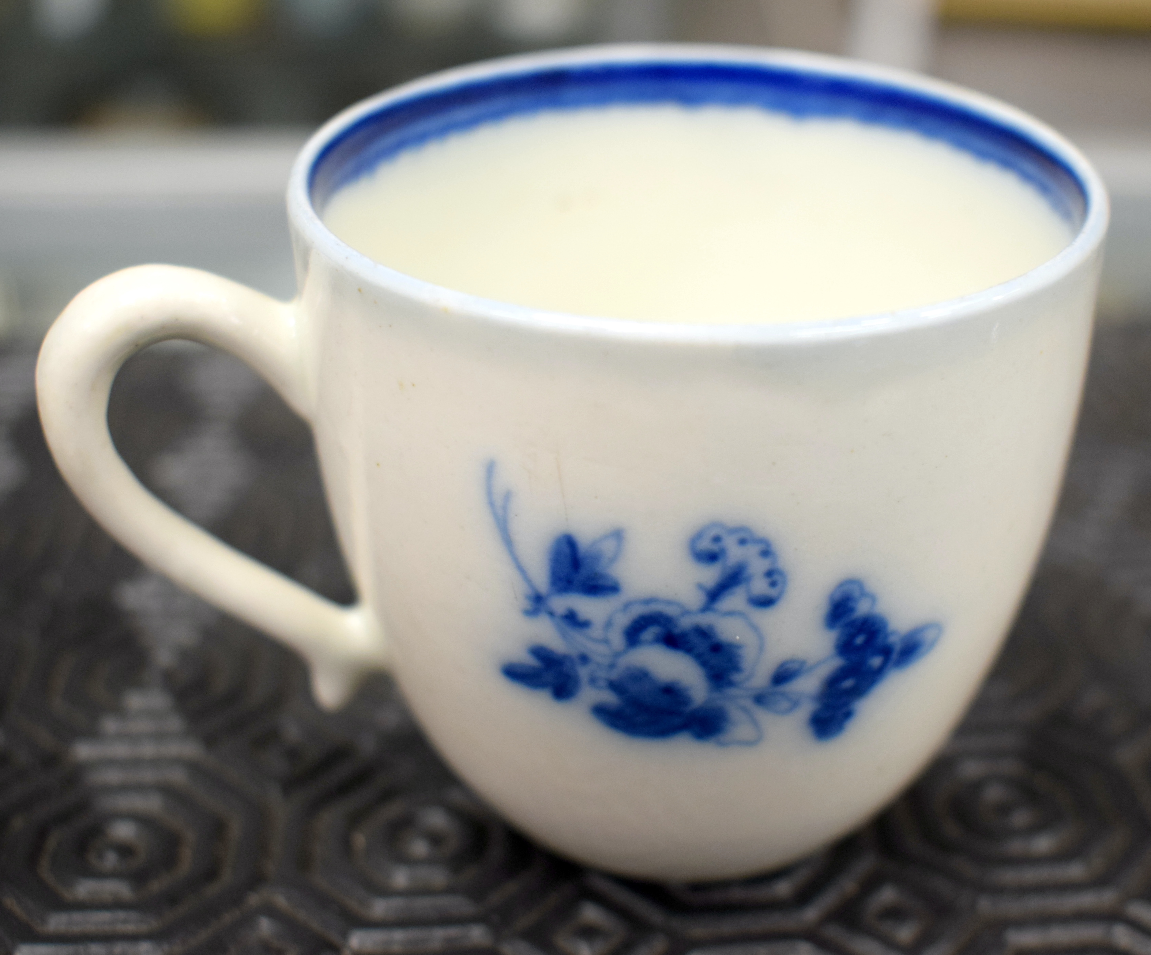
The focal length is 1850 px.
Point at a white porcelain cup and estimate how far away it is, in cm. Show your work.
Location: (634, 489)
Endpoints: (46, 425), (1037, 529)
Span in the image = sqrt((1037 - 46)^2 + (529 - 425)^2) = 996 px
Actual span ≈ 8.7 cm
Distance = focal length * actual span / span in the image = 1850 * 8.7 / 996 = 16.2 cm
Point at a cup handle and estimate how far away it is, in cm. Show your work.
Location: (136, 508)
Endpoints: (98, 283), (329, 704)
Span in the image = sqrt((329 - 98)^2 + (704 - 283)^2) = 480 px
Actual span ≈ 4.4 cm
Distance = focal length * actual span / span in the image = 1850 * 4.4 / 480 = 17.0 cm
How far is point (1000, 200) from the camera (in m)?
0.190
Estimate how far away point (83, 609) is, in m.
0.220
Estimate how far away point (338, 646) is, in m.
0.184
